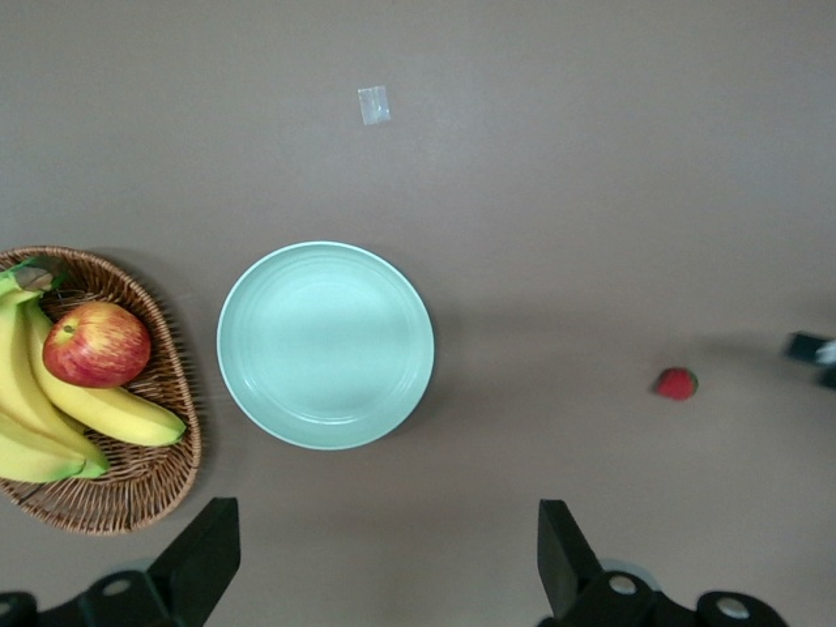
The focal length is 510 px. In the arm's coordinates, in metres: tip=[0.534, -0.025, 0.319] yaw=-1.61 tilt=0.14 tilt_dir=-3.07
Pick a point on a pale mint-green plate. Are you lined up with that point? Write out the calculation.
Pale mint-green plate: pixel (327, 346)
Going straight down, the gripper lands at: (404, 308)
Gap right in the image ≈ -0.075 m
Gap up in the image ≈ -0.036 m
Image right, in the arm's axes = (cos(yaw), sin(yaw)) = (cos(-1.61), sin(-1.61)) = (-0.039, -0.999)
Image up, in the arm's axes = (-sin(yaw), cos(yaw)) = (0.999, -0.039)
Move = gap right × image right + gap up × image up = -0.075 × (-0.039, -0.999) + (-0.036) × (0.999, -0.039) = (-0.033, 0.076) m
New position = tip + move = (0.534, -0.025) + (-0.033, 0.076) = (0.501, 0.051) m
Length of the move = √((-0.033)² + 0.076²) = 0.083 m
Lined up (within 0.02 m)? 0.083 ≥ 0.02, so no
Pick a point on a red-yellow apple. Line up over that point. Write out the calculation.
Red-yellow apple: pixel (97, 346)
Going straight down, the gripper lands at: (404, 308)
Gap right in the image ≈ -0.249 m
Gap up in the image ≈ -0.012 m
Image right, in the arm's axes = (cos(yaw), sin(yaw)) = (cos(-1.61), sin(-1.61)) = (-0.039, -0.999)
Image up, in the arm's axes = (-sin(yaw), cos(yaw)) = (0.999, -0.039)
Move = gap right × image right + gap up × image up = -0.249 × (-0.039, -0.999) + (-0.012) × (0.999, -0.039) = (-0.002, 0.249) m
New position = tip + move = (0.534, -0.025) + (-0.002, 0.249) = (0.532, 0.224) m
Length of the move = √((-0.002)² + 0.249²) = 0.249 m
Lined up already (within 0.02 m)? 0.249 ≥ 0.02, so no
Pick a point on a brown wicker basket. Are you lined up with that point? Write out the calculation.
Brown wicker basket: pixel (146, 482)
Going straight down, the gripper lands at: (404, 308)
Gap right in the image ≈ -0.261 m
Gap up in the image ≈ -0.168 m
Image right, in the arm's axes = (cos(yaw), sin(yaw)) = (cos(-1.61), sin(-1.61)) = (-0.039, -0.999)
Image up, in the arm's axes = (-sin(yaw), cos(yaw)) = (0.999, -0.039)
Move = gap right × image right + gap up × image up = -0.261 × (-0.039, -0.999) + (-0.168) × (0.999, -0.039) = (-0.158, 0.267) m
New position = tip + move = (0.534, -0.025) + (-0.158, 0.267) = (0.376, 0.242) m
Length of the move = √((-0.158)² + 0.267²) = 0.310 m
Lined up (within 0.02 m)? 0.310 ≥ 0.02, so no
